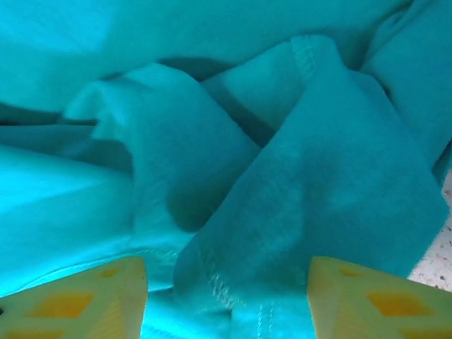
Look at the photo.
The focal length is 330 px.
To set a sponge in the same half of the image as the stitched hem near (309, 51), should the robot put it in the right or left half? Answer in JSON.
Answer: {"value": "right"}
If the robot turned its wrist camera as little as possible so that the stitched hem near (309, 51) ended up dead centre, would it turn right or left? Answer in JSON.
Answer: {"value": "right"}
